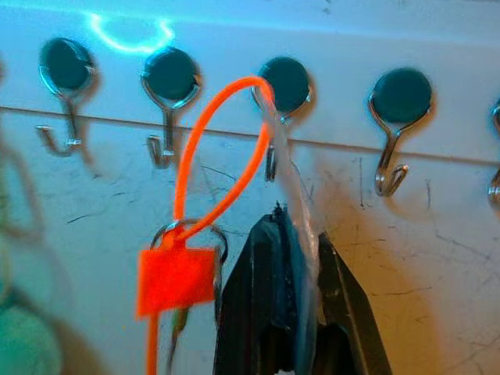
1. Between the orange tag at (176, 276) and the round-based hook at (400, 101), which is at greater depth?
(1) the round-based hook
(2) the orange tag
(1) the round-based hook
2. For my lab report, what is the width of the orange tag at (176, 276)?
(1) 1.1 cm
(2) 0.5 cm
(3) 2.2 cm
(3) 2.2 cm
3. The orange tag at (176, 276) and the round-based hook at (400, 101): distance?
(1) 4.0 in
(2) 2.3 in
(1) 4.0 in
